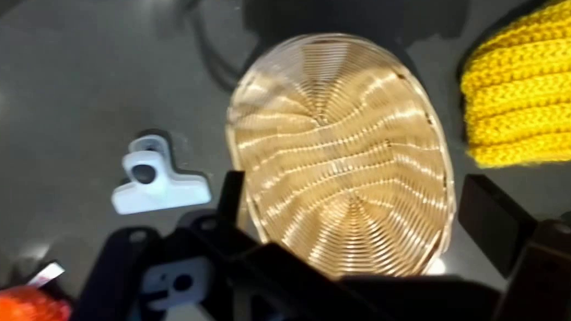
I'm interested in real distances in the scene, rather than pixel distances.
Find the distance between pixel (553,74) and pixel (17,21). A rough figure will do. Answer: roughly 440 millimetres
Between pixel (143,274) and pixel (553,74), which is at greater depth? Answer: My answer is pixel (553,74).
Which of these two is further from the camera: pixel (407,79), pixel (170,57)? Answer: Probably pixel (170,57).
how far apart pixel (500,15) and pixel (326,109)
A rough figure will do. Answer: It comes to 160 millimetres.
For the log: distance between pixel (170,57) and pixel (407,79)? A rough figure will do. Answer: 199 millimetres or so.
